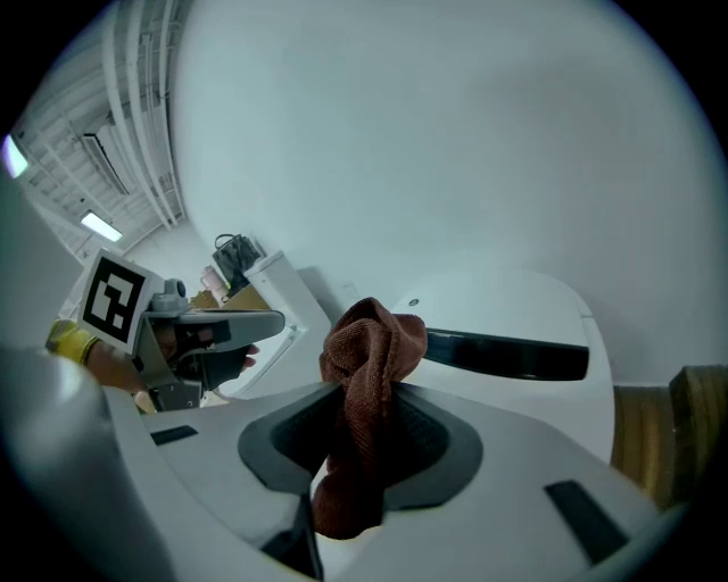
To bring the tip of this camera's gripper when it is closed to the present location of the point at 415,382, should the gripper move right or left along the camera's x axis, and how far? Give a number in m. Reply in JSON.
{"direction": "right", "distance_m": 0.082}

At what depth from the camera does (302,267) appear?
0.821 m

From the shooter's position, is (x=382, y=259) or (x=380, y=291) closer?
(x=382, y=259)

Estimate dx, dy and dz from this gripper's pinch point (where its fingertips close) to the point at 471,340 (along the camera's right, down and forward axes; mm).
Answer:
(153, 9, 102)

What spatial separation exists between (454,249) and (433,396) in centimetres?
36.1

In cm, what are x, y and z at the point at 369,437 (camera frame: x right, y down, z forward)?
(0.2, 7.4, 7.4)

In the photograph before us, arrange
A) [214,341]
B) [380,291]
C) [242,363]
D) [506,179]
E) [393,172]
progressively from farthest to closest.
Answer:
1. [380,291]
2. [393,172]
3. [506,179]
4. [242,363]
5. [214,341]

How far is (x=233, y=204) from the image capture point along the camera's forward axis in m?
0.834

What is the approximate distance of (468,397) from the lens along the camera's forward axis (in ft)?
0.588

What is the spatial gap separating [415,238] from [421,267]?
0.084 metres

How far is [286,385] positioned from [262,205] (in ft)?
2.685

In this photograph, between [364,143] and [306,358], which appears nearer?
[364,143]

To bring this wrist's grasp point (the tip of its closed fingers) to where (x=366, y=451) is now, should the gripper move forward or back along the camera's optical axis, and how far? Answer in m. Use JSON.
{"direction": "back", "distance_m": 0.031}

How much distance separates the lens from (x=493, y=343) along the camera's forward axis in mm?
189

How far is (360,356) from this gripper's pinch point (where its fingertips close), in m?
0.014

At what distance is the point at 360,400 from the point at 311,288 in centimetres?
87.3

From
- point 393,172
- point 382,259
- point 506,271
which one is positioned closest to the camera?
point 506,271

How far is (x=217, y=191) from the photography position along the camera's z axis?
87.1 cm

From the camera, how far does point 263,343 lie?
2.307ft

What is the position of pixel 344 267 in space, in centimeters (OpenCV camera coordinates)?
(-7.6, -10.3, 63.1)

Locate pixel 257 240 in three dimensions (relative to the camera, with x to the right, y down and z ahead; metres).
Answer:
(-0.665, -0.343, 0.941)

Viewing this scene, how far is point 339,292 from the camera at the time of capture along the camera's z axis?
0.762 metres

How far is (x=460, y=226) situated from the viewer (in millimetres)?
316

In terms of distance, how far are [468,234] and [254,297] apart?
1.056m

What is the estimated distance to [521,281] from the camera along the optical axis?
0.246m

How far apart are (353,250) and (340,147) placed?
301 mm
